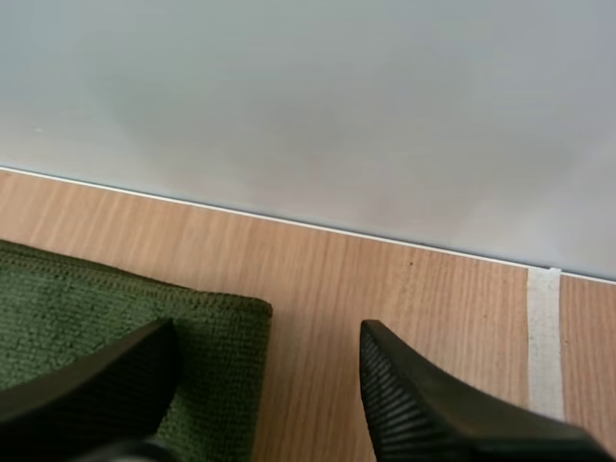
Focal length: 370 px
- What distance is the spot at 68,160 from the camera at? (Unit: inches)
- I'd estimate 5.6 in.
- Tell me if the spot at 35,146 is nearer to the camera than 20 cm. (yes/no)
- Yes.
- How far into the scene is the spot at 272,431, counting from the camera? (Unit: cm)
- It's roughly 12.3 cm from the lens.
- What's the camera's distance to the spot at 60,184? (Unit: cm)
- Looks like 15.4 cm.
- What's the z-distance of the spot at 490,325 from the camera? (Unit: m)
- Estimated at 0.135 m.
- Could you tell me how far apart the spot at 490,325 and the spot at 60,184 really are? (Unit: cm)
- Just about 17.9 cm.
